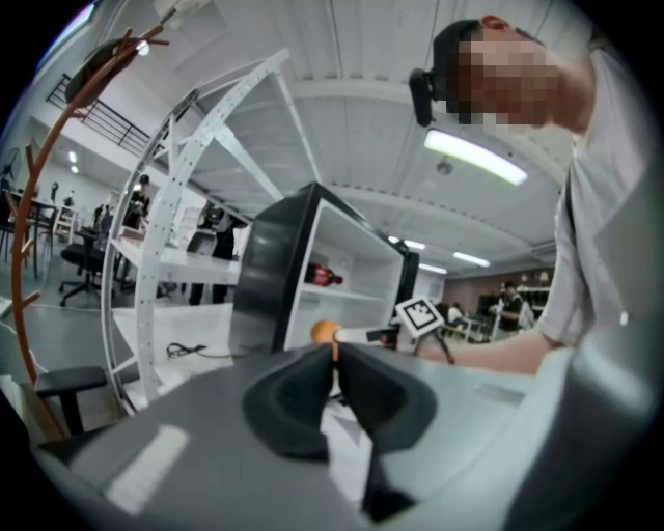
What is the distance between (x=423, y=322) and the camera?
0.769 feet

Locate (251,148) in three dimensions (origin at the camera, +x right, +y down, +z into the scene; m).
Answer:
(-0.576, -0.824, 0.874)

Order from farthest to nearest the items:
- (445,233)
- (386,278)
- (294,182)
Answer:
1. (445,233)
2. (294,182)
3. (386,278)

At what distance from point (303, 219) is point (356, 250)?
12.18 inches

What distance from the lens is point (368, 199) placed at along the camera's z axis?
2.726m

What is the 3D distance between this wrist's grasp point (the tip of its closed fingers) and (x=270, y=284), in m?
0.193

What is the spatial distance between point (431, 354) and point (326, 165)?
9.023 ft

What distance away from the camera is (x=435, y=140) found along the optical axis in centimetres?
103.2

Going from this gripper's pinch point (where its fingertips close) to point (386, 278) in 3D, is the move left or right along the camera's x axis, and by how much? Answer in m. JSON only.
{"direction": "right", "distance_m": 0.174}

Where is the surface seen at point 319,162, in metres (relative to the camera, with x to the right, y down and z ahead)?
(-0.226, -1.621, 2.182)

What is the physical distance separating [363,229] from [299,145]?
0.841 meters

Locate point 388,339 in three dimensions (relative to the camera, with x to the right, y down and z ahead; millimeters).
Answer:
(92, 124, 240)

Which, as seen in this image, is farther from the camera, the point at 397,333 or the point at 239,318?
the point at 239,318

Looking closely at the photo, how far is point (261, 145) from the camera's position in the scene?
840 mm

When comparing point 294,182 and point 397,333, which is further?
point 294,182

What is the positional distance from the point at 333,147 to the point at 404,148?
0.940 metres

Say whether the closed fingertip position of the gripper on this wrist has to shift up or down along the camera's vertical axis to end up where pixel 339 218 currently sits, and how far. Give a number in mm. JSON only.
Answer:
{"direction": "up", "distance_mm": 146}

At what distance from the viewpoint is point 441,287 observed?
5152 millimetres

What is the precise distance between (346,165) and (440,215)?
6.357 feet

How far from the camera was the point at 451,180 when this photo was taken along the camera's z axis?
178.9cm

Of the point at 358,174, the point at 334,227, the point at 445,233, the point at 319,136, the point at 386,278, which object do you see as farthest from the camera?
the point at 445,233

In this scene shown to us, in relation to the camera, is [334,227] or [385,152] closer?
[334,227]

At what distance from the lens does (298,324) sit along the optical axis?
482mm

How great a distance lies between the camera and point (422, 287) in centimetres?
524.9

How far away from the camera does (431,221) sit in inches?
118.12

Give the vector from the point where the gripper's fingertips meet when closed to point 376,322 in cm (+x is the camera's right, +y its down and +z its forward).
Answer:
(13.8, 14.0, 39.8)

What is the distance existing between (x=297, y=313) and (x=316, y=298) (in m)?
0.088
